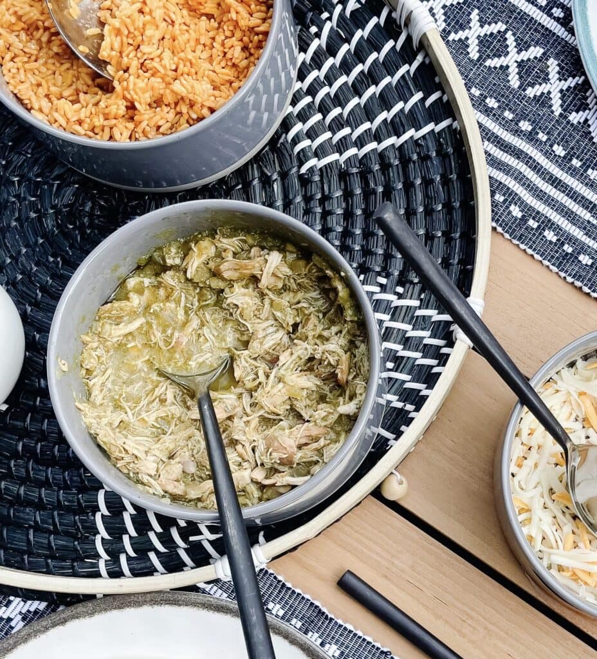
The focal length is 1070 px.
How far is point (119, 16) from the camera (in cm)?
52.2
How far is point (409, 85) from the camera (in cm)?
54.6
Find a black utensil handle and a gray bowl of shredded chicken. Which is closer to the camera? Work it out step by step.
Black utensil handle: at (464, 316), depth: about 45.7 cm
Gray bowl of shredded chicken: at (200, 322), depth: about 52.8 cm
Comparison: 45.7 < 52.8
Answer: black utensil handle
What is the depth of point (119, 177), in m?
0.54
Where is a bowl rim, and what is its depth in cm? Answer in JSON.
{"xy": [260, 507], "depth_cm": 47.7}
